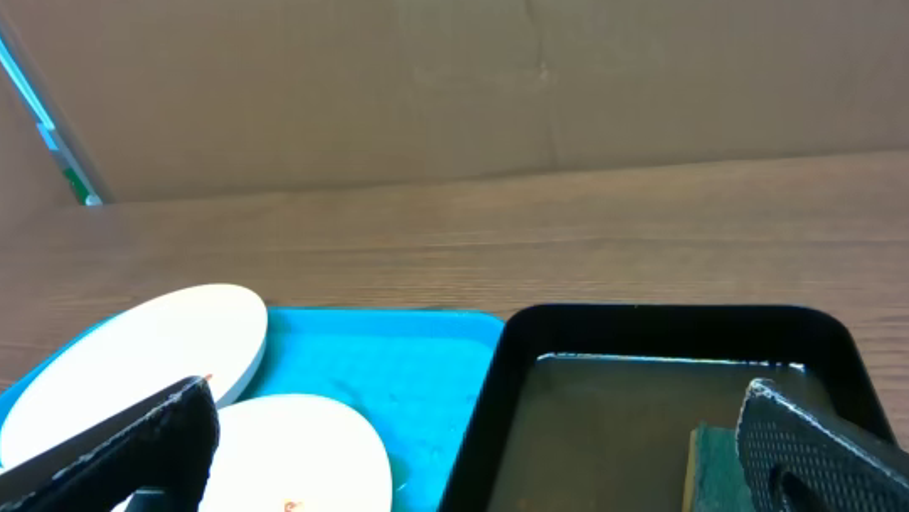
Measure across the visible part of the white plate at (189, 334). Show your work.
Actual span ≈ 18.3 cm
Edge pixels: (16, 401), (265, 329)
Apparent span = √((265 - 16)² + (401 - 329)²) = 259 px
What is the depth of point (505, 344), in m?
0.329
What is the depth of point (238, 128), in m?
0.750
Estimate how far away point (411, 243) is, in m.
0.560
